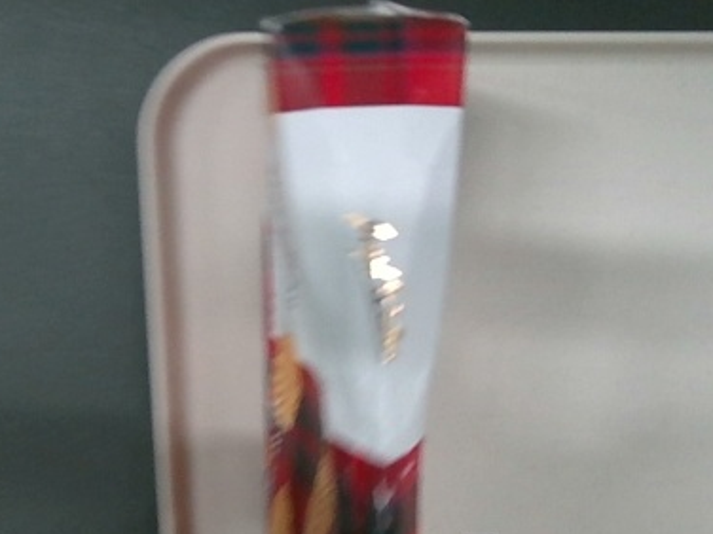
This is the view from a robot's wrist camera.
Operator: How far away from the viewer does the box seen at x=355, y=396 sit?
A. 0.139m B. 0.347m C. 0.220m D. 0.088m
Robot: A
Operator: So how far away from us is the surface at x=410, y=97 in this picture?
A. 0.135m B. 0.210m
Robot: A
Operator: Please verify whether the lens is less than 0.44m from the surface at x=167, y=322.
A. No B. Yes
Robot: B
Operator: Determine the distance from the box seen at x=355, y=396 to the surface at x=220, y=432.
A. 0.244m B. 0.142m
Robot: B
Operator: Depth check: which is nearer the camera, the surface at x=118, y=50 or the surface at x=512, y=498?
A. the surface at x=512, y=498 B. the surface at x=118, y=50
Robot: B
Operator: Let me check the distance from the surface at x=512, y=498 to the surface at x=410, y=97.
A. 0.091m B. 0.198m
Robot: B
